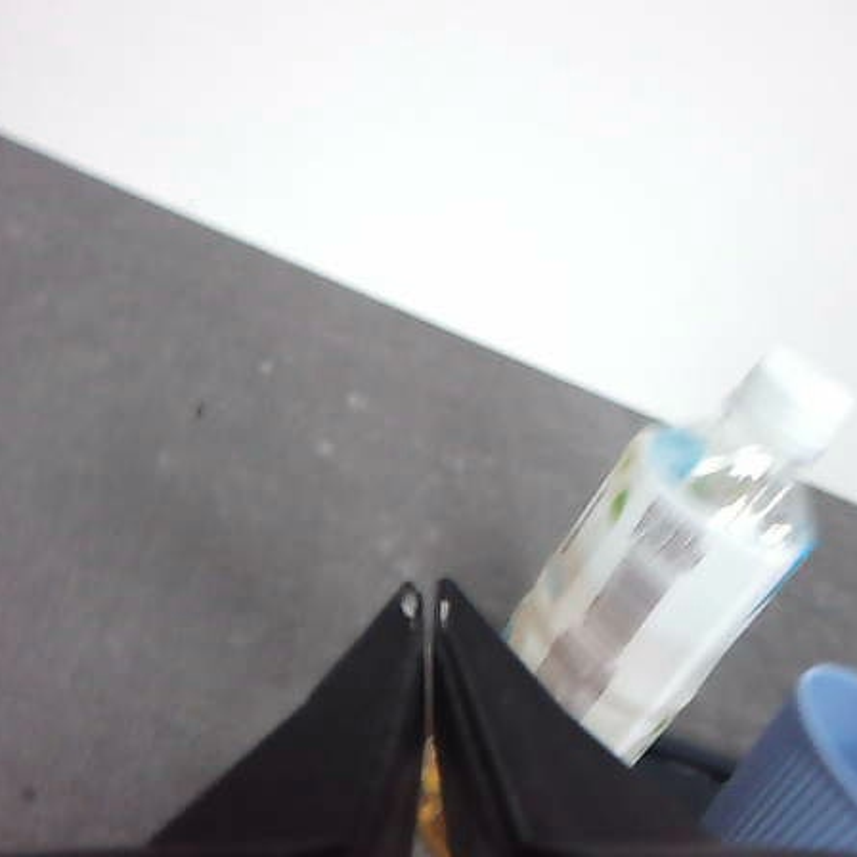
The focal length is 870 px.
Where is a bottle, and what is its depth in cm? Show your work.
Location: (697, 527)
Edge pixels: (611, 473), (766, 601)
Apparent size = sqrt((766 - 611)^2 + (601 - 473)^2) = 201 px
True size: about 5.9 cm
Distance = focal length * true size / apparent size = 870 * 5.9 / 201 = 25.5 cm
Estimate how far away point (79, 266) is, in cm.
56.3
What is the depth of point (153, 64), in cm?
65.0
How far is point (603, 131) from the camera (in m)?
0.681
